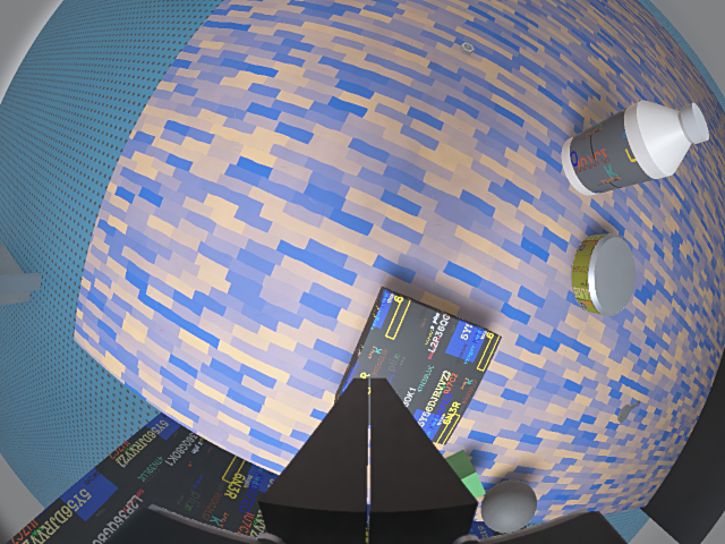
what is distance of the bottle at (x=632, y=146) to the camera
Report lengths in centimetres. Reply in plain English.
Along the camera's viewing axis, the bottle at (x=632, y=146) is 14.7 centimetres out.
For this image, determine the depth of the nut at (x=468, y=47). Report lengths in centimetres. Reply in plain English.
Relative to the camera, the nut at (x=468, y=47) sits at a depth of 23.4 centimetres.
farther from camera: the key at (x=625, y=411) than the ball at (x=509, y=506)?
Yep.
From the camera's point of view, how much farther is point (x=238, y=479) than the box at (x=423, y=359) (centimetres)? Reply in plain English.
The difference in camera distance, point (x=238, y=479) minus the box at (x=423, y=359), is 30.0 centimetres.
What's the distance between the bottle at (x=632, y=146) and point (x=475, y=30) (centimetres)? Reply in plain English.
A straight line from the bottle at (x=632, y=146) to point (x=475, y=30) would be 21.7 centimetres long.
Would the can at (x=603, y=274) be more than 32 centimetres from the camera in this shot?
Nope.
